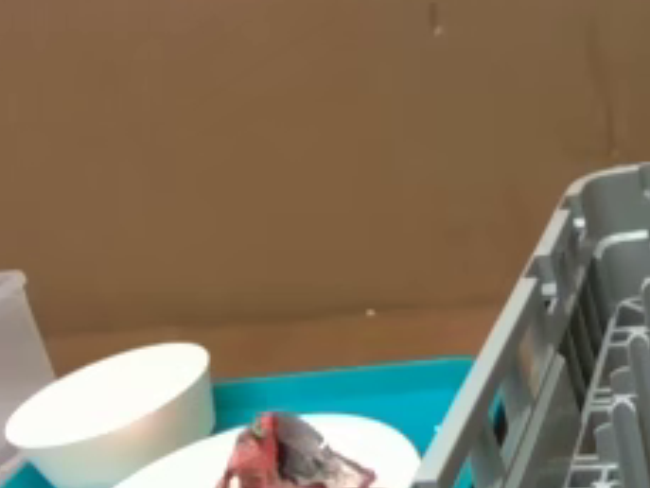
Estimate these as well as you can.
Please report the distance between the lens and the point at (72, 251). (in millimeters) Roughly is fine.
875 mm.
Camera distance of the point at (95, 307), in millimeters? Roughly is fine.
893 mm.
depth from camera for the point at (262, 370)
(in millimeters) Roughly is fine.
684 mm.
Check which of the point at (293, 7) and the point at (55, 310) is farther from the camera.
The point at (55, 310).
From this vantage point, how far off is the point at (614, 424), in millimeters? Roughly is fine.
307 mm.
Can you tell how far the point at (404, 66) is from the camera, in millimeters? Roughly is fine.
640 mm.
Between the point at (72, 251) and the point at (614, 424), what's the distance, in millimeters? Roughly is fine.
650 mm.
